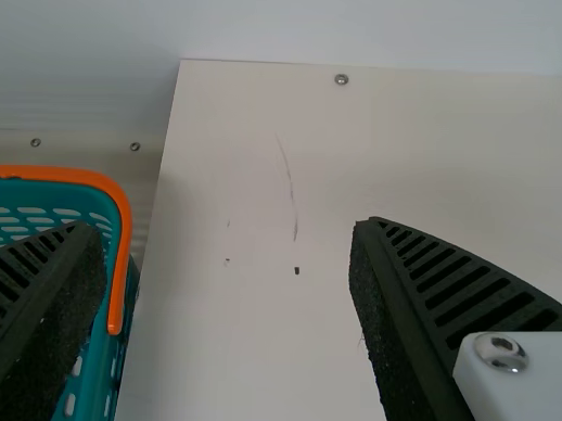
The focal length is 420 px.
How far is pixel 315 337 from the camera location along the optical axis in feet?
1.090

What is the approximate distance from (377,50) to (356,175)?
0.442ft

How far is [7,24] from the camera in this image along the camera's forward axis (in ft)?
1.299

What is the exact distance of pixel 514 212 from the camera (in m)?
0.383

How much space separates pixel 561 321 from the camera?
0.249 ft

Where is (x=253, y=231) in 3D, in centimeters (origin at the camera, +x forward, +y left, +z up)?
(36.4, 2.4, -1.8)

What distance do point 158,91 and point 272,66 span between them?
0.141m

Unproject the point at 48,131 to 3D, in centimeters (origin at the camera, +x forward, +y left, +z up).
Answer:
(55.6, 31.9, 10.8)

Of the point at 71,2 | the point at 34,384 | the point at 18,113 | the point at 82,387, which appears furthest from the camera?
the point at 18,113

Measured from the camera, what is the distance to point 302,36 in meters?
0.408

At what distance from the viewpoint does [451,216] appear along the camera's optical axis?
0.379 m

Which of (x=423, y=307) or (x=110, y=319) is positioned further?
(x=110, y=319)

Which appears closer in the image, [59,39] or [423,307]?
[423,307]

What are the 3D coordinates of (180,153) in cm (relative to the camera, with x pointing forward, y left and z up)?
(39.2, 9.5, 5.4)

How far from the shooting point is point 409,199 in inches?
15.11

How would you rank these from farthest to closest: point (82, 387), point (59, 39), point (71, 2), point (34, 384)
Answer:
point (59, 39)
point (71, 2)
point (82, 387)
point (34, 384)

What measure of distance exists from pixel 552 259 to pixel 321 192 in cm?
20.0

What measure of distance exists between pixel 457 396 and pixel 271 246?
0.295 meters

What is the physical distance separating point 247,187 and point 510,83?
29.5 centimetres

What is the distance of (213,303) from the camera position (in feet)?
1.109

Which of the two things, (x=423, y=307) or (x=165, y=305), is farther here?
(x=165, y=305)

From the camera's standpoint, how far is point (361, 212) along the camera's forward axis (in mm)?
376

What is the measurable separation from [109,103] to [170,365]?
1.097 feet
